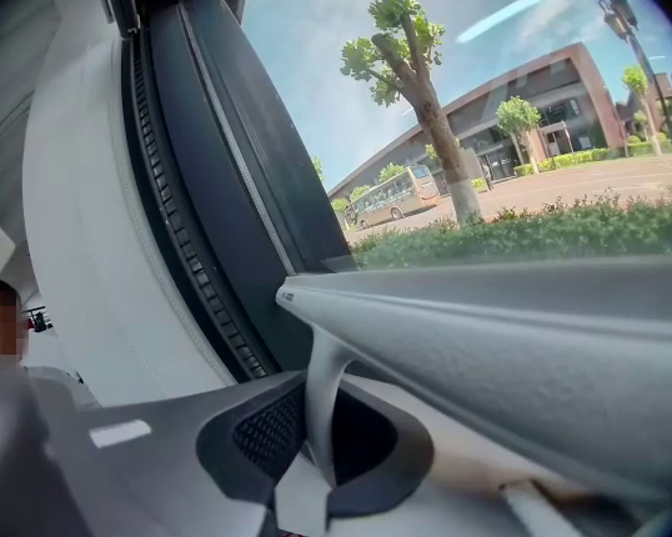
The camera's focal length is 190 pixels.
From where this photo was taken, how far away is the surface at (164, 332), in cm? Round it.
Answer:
It's 18 cm away.
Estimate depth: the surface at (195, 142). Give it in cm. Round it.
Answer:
About 14 cm from the camera.
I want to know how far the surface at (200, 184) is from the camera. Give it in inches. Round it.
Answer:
Estimated at 6 in.
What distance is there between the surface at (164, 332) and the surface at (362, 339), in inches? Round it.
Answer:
I get 10 in.
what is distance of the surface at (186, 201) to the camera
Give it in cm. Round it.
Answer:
I'd estimate 14 cm.
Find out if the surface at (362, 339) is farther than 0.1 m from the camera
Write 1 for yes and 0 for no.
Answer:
0
